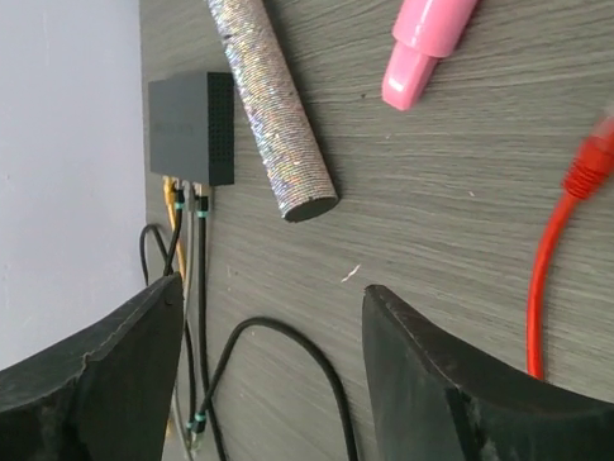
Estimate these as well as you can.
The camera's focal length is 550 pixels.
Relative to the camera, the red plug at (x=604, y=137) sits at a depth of 9 inches.
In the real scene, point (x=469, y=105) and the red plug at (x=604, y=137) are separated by 3 inches, point to point.
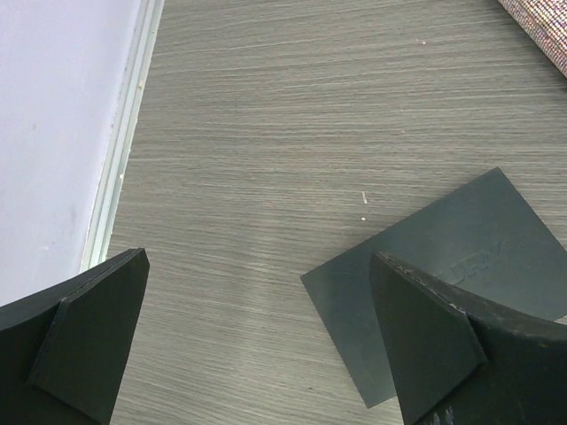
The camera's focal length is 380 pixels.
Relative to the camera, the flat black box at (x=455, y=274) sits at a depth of 10 inches.
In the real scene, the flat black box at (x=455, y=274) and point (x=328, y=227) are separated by 4 inches, point to point.
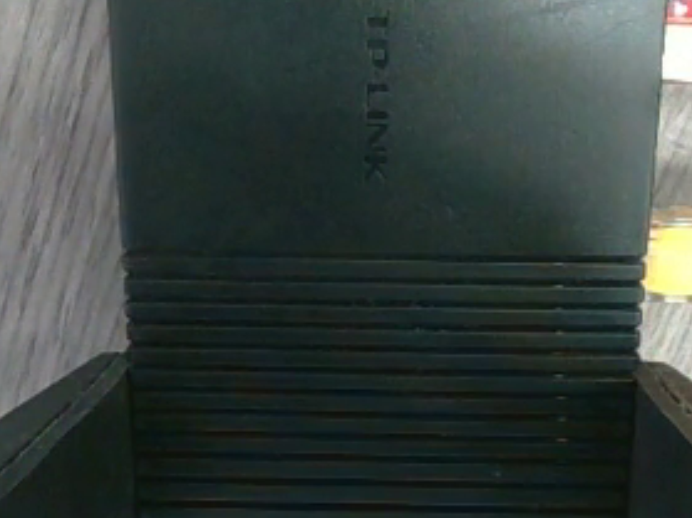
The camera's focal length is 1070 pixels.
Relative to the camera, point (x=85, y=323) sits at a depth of 6 inches.
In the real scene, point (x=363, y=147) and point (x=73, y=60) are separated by 2 inches, point to point.
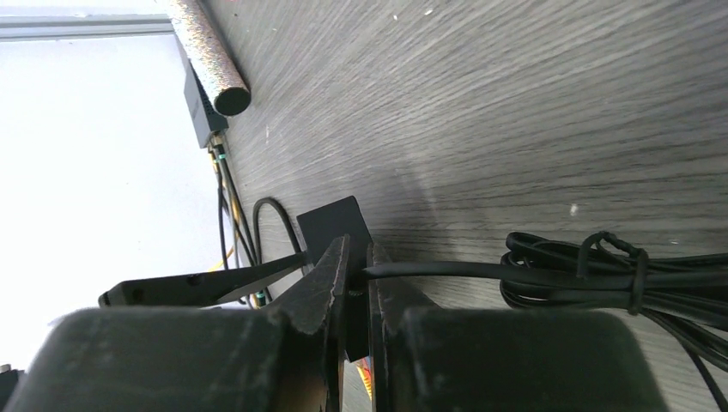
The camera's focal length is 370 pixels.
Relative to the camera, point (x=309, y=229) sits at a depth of 7 inches.
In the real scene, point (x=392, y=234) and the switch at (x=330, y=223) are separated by 2 inches, point to point.
